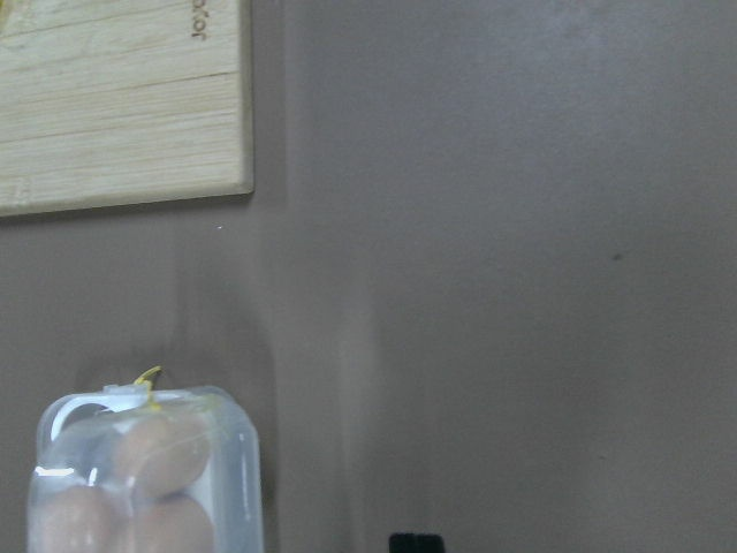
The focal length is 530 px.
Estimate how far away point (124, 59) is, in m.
0.313
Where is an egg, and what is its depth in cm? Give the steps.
Pixel: (75, 521)
Opposite edges: (30, 519), (115, 519)
Apparent size = 115 - 30 = 85 px
Real size: about 4.4 cm
Depth = focal length * real size / apparent size = 530 * 4.4 / 85 = 27.4 cm
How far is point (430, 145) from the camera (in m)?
0.286
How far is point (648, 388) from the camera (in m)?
0.254
